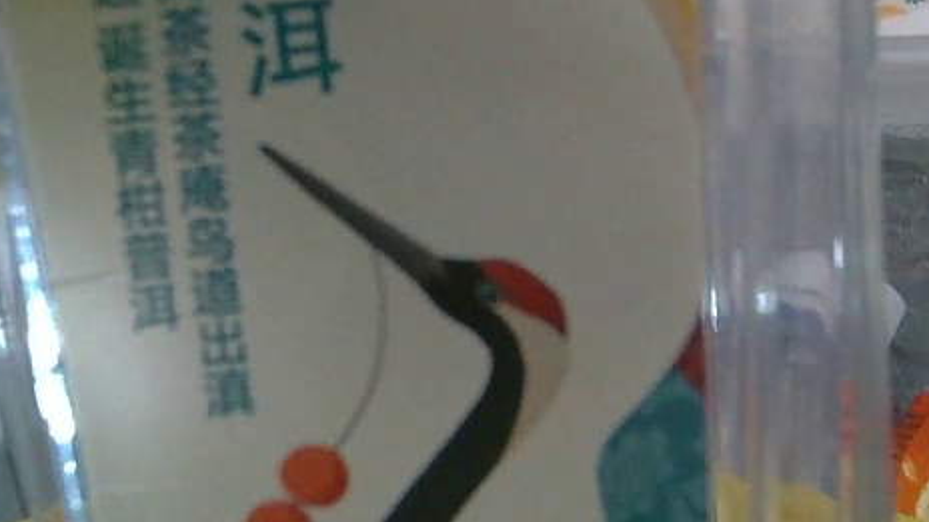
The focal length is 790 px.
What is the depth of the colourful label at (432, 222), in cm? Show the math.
Physical size: about 4.3 cm
Edge pixels: (45, 234), (700, 215)
Apparent size = sqrt((700 - 45)^2 + (234 - 215)^2) = 655 px
Distance from the camera = focal length * physical size / apparent size = 790 * 4.3 / 655 = 5.2 cm
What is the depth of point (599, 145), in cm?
5.2
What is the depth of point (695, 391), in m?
0.05
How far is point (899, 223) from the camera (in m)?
0.25
